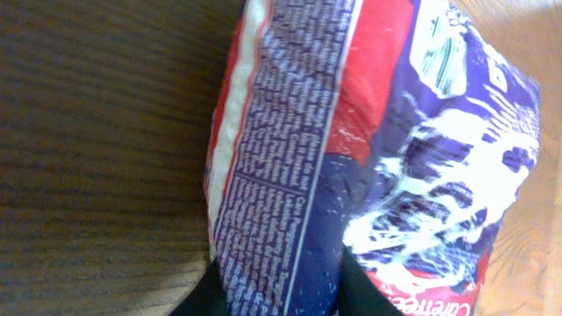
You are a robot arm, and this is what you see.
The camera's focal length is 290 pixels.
Find the real distance, not the image one, between the point at (394, 183) and the point at (235, 159). Report lengths in centimeters. Roughly is fine.
=> roughly 5 cm
When you look at this photo, can you tell me which of the two, the point at (296, 171) or the point at (166, 63), is positioned farther away from the camera that took it?
=> The point at (166, 63) is more distant.
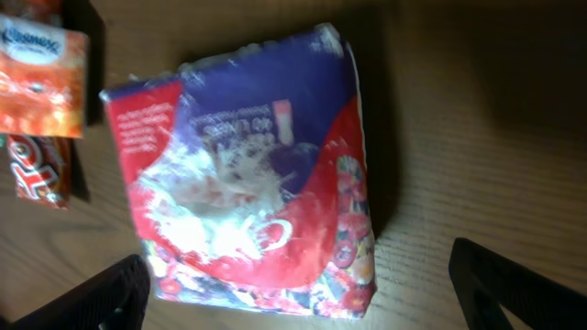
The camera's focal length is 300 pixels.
Find the real distance, not the image one, between the point at (75, 46) and the point at (177, 48). Report lengths in centimeters. Roughly is fine.
=> roughly 7 cm
When you look at this photo, can you tell me which of the two, the point at (47, 53) or the point at (373, 93), is positioned farther away from the camera that took it?
=> The point at (47, 53) is more distant.
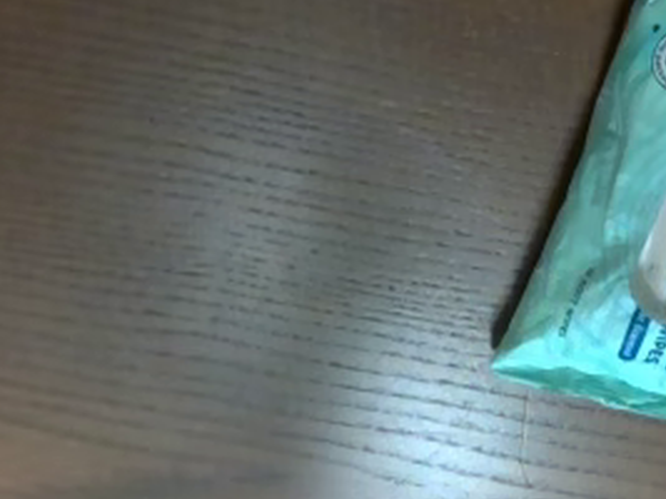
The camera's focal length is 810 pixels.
Find the real distance, not the image one, between the point at (140, 175) and the point at (582, 26). Report lengths in centimeters. Roughly is fine.
=> roughly 12 cm
When you look at this photo, can you tell me which of the two, the point at (140, 175) or the point at (582, 26), is positioned farther away from the camera that took it?
=> The point at (140, 175) is more distant.
